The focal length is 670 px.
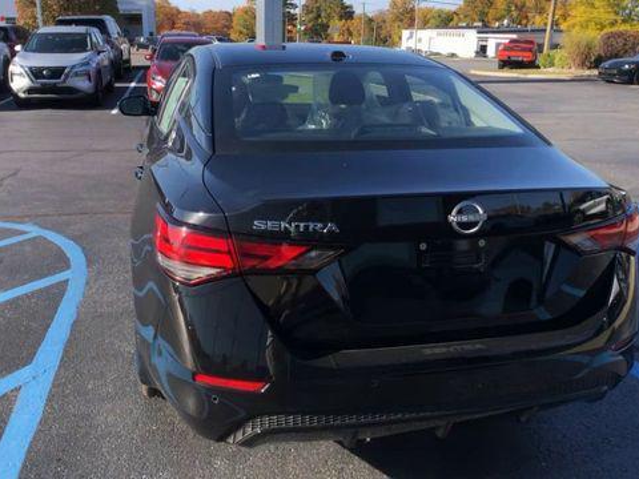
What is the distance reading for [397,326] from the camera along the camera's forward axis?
7.48 ft

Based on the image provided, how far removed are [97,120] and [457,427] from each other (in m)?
11.9

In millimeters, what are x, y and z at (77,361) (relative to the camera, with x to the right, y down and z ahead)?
(-1321, 666, 3659)

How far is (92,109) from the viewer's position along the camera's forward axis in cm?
1486

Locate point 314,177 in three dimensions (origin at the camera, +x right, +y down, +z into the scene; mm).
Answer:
(-16, -215, 2326)

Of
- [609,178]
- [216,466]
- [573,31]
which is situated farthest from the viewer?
[573,31]

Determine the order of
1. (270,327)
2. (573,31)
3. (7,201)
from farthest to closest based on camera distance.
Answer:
(573,31) > (7,201) > (270,327)

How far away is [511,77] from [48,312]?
30011 mm

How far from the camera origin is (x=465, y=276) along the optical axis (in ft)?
7.51

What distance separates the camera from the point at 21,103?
14721 mm

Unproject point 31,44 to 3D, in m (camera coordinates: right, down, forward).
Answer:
(-6.52, -4.41, 15.14)

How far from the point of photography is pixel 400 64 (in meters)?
3.59

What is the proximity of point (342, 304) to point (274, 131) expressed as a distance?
0.97m

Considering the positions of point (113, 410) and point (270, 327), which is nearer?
point (270, 327)

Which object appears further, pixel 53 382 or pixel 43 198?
pixel 43 198

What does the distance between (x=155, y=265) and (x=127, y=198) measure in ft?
16.6

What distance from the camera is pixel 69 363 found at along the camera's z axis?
3.63 m

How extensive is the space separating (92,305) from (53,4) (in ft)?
145

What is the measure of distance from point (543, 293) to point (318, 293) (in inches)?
32.8

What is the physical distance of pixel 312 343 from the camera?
2.21 meters

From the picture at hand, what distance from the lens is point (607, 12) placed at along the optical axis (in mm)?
38534

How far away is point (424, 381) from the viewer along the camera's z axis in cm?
224

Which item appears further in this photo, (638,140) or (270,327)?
(638,140)
